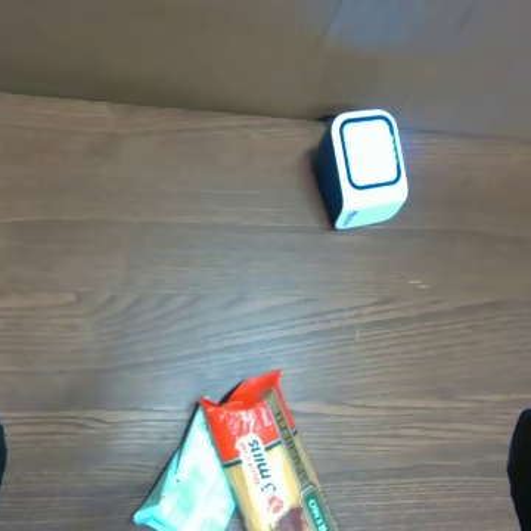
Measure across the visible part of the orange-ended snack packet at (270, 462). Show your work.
Actual size ≈ 8.3 cm
Edge pixels: (227, 479), (304, 450)
Apparent size = √((304 - 227)² + (479 - 450)²) = 82 px
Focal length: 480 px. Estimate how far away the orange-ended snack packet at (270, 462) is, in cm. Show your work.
Depth = focal length × actual size / apparent size = 480 × 8.3 / 82 = 48.6 cm
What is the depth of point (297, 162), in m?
0.637
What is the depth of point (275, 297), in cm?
56.5
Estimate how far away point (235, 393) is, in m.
0.495
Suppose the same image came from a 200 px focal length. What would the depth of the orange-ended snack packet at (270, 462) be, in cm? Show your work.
Depth = focal length × actual size / apparent size = 200 × 8.3 / 82 = 20.2 cm
